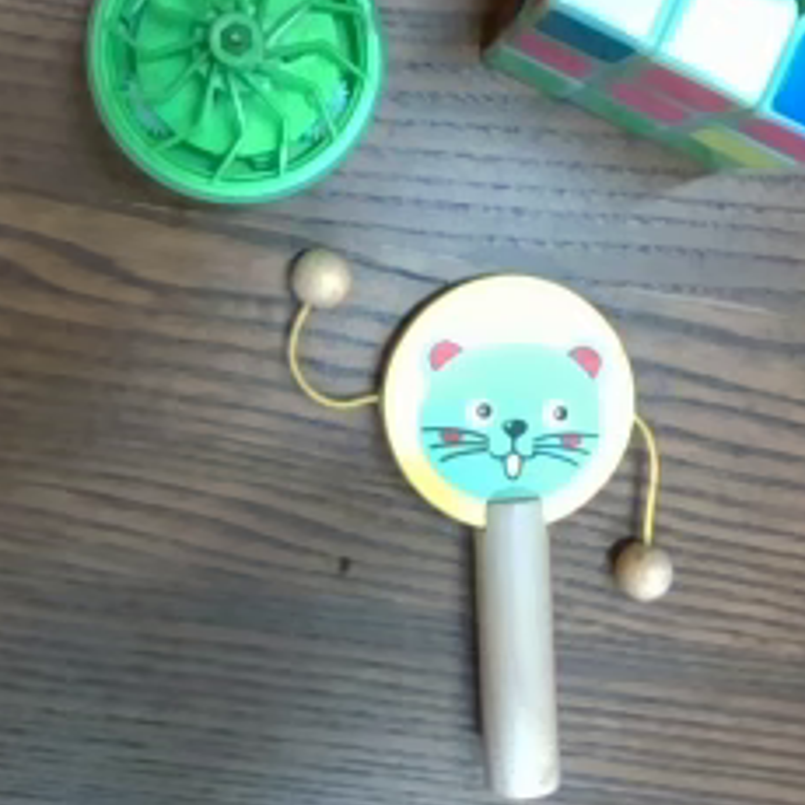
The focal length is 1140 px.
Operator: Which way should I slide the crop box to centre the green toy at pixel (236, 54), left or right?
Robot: left
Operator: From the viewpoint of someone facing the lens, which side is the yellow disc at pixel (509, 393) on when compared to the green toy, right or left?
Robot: left
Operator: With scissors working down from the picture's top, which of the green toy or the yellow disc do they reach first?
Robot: the green toy
